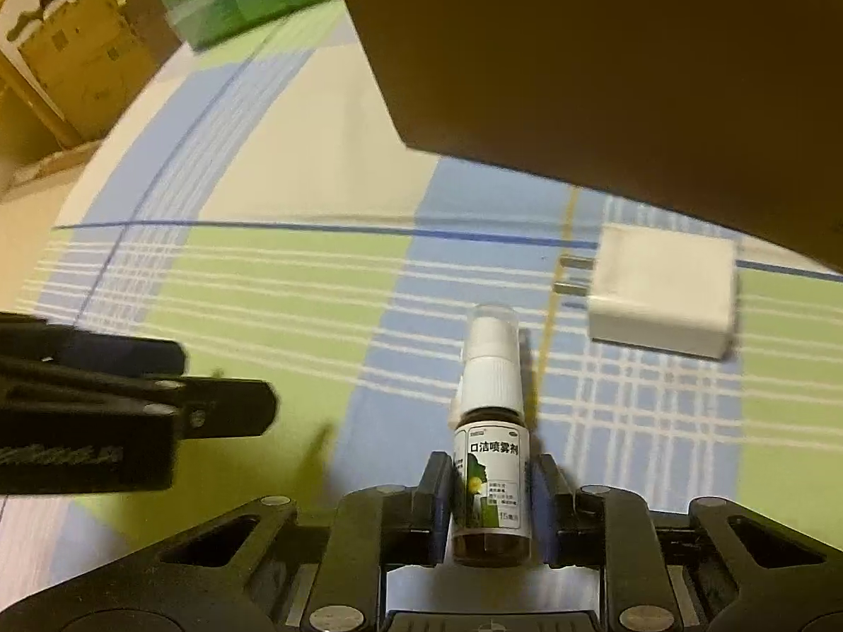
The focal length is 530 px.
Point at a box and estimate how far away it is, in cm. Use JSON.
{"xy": [776, 50], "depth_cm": 12.5}
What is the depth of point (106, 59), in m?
0.76
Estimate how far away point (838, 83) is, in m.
0.12
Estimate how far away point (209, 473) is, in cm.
19.7
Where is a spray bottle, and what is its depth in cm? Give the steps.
Location: (490, 439)
Edge pixels: (455, 435), (528, 435)
Span in the image = 528 − 455 = 73 px
Physical span ≈ 2.0 cm
Distance from the camera = focal length × physical span / span in the image = 530 × 2.0 / 73 = 14.5 cm
